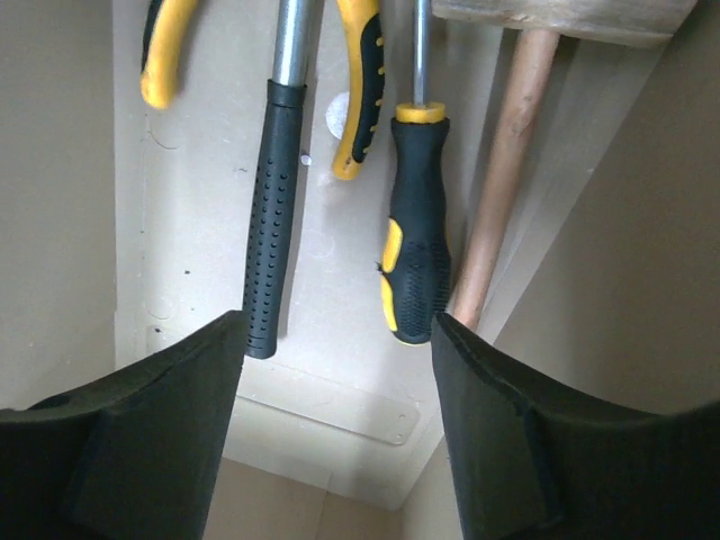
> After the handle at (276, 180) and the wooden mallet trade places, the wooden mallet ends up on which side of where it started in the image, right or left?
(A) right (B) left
(B) left
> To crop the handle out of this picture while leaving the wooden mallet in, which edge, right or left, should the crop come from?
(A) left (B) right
(A) left
